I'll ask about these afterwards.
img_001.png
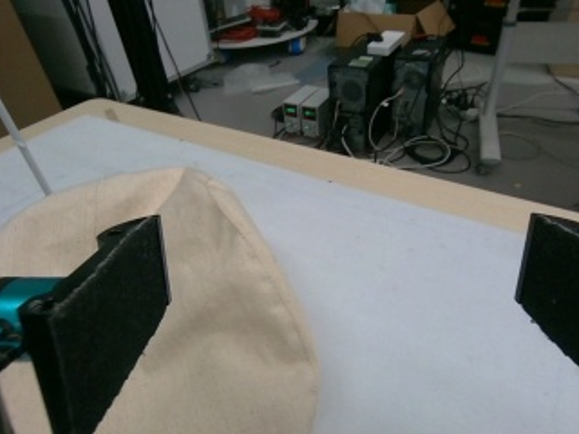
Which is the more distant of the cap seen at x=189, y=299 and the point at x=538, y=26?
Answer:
The point at x=538, y=26
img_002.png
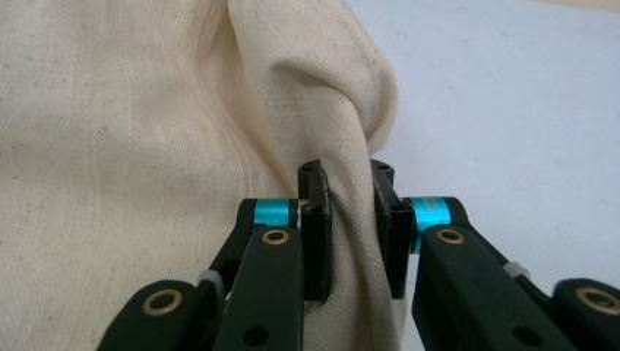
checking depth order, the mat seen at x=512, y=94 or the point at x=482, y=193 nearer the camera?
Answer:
The point at x=482, y=193
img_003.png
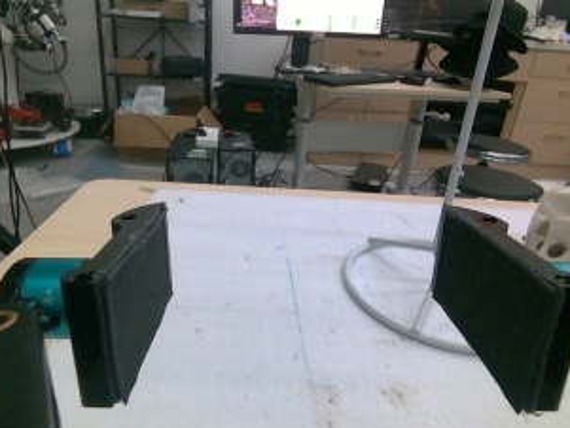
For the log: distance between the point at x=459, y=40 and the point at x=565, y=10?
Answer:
Approximately 1.812 m
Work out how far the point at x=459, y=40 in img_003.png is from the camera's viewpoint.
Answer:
Approximately 1.619 m
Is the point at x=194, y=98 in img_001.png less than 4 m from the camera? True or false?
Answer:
True
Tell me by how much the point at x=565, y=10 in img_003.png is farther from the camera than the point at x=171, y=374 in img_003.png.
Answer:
Approximately 2.594 m
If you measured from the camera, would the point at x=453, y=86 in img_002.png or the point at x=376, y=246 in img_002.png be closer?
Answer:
The point at x=376, y=246 in img_002.png
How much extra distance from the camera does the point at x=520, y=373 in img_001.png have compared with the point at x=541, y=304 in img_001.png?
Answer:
Approximately 0.125 m
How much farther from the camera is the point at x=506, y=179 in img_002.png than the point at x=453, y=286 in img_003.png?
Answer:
0.048 m
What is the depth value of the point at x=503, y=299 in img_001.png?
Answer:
Approximately 0.252 m
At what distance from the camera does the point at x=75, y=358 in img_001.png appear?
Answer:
Approximately 0.061 m
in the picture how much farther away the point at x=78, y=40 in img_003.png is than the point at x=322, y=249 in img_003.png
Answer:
Approximately 2.537 m
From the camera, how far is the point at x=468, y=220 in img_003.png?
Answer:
Approximately 0.095 m
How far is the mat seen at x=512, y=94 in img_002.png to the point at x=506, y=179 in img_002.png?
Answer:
Approximately 0.056 m
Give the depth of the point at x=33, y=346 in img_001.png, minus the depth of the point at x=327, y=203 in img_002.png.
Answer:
-0.026 m
